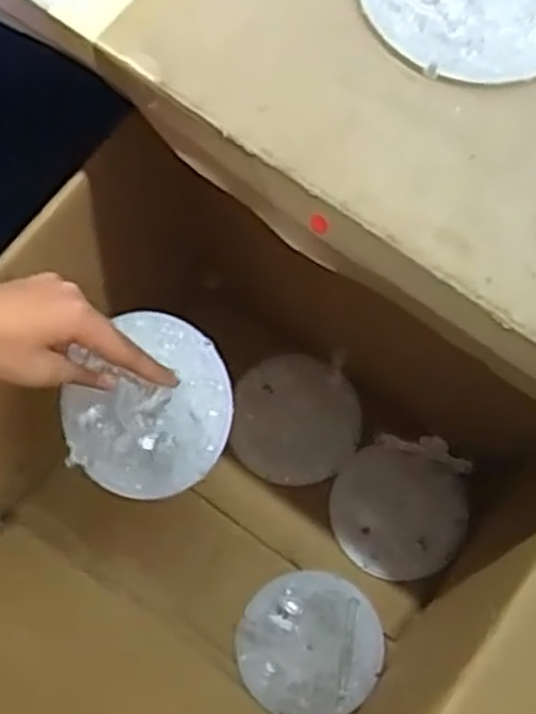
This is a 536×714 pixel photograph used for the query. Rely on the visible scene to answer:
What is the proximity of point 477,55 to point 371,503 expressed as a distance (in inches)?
17.20

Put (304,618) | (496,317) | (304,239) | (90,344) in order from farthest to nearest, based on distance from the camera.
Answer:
1. (304,618)
2. (90,344)
3. (304,239)
4. (496,317)

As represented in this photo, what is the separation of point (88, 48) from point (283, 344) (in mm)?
412

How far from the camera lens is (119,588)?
2.466 ft

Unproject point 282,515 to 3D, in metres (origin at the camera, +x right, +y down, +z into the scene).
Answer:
(0.014, 0.149, 0.761)

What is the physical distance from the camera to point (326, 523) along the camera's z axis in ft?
2.479

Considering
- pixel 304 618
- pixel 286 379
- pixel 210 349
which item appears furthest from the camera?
pixel 286 379

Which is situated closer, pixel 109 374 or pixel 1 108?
pixel 109 374

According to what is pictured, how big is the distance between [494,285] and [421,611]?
44.8 centimetres

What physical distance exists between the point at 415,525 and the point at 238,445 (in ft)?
0.601

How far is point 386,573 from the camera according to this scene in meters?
0.733

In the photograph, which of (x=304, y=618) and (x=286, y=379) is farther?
(x=286, y=379)

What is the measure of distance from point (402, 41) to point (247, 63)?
3.17 inches

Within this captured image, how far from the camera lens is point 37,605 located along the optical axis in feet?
2.451

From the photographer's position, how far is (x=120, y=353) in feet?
1.586

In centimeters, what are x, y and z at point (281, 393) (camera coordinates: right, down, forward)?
(1.3, 3.6, 80.2)

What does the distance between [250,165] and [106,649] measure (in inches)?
19.74

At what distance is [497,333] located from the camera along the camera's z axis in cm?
38.8

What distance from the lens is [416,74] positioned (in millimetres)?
427

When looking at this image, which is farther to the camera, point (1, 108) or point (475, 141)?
point (1, 108)

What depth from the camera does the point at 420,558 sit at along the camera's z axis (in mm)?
732

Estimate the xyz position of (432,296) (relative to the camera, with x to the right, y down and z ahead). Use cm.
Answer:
(8.0, -2.9, 39.9)

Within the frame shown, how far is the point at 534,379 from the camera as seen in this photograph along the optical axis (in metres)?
0.388
